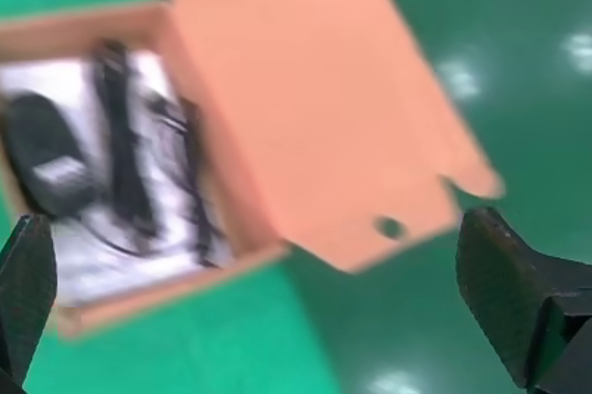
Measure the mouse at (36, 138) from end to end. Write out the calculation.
Actual size: about 10.7 cm
Endpoints: (15, 94), (75, 215)
Apparent size = sqrt((75 - 15)^2 + (215 - 94)^2) = 135 px
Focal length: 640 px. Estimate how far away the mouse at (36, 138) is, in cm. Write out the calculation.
Depth = focal length * actual size / apparent size = 640 * 10.7 / 135 = 50.7 cm
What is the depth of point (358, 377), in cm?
53.0
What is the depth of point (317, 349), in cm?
52.7
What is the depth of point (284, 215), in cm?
49.4
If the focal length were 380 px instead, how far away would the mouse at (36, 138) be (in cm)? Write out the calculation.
Depth = focal length * actual size / apparent size = 380 * 10.7 / 135 = 30.1 cm
